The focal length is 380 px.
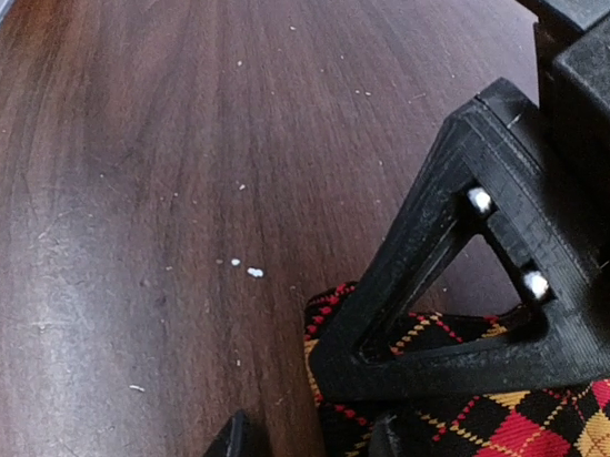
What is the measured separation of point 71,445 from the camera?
0.08 m

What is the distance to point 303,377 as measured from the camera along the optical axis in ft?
0.35

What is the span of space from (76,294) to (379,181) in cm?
12.0

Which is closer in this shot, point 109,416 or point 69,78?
point 109,416

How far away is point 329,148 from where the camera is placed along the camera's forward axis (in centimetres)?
15.3

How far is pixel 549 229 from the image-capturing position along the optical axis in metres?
0.06

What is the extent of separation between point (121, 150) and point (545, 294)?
0.444 ft

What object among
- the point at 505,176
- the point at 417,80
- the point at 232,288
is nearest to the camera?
the point at 505,176

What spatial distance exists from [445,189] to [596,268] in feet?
0.12

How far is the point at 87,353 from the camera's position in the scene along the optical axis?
0.301 feet

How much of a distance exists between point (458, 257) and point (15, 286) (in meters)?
0.16

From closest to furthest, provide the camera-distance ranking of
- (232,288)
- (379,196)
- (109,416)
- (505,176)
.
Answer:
(505,176)
(109,416)
(232,288)
(379,196)

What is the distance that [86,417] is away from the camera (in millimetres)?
83

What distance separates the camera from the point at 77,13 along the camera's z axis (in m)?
0.15

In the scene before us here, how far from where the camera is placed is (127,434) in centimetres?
8.5

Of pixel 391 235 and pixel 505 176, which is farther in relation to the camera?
pixel 391 235

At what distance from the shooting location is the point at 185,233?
118 mm

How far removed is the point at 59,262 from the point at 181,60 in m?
0.10

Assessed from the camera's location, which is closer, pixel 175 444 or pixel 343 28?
pixel 175 444

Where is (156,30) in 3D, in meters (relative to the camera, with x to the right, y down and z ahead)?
(-0.074, -0.099, 0.160)

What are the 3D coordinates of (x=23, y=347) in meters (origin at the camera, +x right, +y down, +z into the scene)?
(-0.083, 0.035, 0.085)

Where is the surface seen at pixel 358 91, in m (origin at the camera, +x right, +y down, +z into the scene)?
(0.026, -0.068, 0.176)

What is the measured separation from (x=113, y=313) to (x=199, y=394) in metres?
0.03
